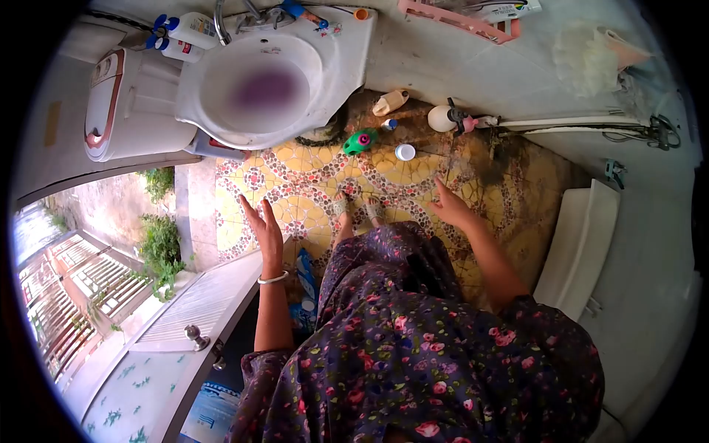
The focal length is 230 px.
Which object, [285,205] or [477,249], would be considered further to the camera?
[285,205]

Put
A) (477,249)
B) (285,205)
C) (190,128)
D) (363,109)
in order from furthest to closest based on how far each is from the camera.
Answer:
(285,205)
(363,109)
(190,128)
(477,249)

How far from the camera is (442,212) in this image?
0.504 m

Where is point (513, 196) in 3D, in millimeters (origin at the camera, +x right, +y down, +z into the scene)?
(1127, -177, 1428)

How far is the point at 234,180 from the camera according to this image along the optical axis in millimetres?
1267

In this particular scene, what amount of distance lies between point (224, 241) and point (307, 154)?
852 mm

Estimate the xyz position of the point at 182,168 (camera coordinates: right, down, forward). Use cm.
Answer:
(-128.3, -36.8, 121.2)

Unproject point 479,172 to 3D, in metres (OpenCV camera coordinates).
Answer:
(0.785, -0.317, 1.368)

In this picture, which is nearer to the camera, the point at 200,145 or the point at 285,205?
the point at 200,145

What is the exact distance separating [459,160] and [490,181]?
0.304 meters

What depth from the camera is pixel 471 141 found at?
4.295ft

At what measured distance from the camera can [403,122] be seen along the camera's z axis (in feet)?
4.085

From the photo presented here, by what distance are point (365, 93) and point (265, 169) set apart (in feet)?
2.433

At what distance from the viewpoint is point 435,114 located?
1122mm

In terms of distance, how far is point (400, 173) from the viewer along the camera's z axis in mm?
1325

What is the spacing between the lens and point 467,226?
0.451 m

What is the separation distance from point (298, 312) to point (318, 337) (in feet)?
4.567

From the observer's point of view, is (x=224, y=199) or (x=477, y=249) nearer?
(x=477, y=249)

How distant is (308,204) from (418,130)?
0.799 meters

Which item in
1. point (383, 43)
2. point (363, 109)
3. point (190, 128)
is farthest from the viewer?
point (363, 109)

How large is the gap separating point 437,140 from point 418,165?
206 mm

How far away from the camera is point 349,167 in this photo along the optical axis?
4.285ft

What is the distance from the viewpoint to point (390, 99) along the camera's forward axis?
1.005m
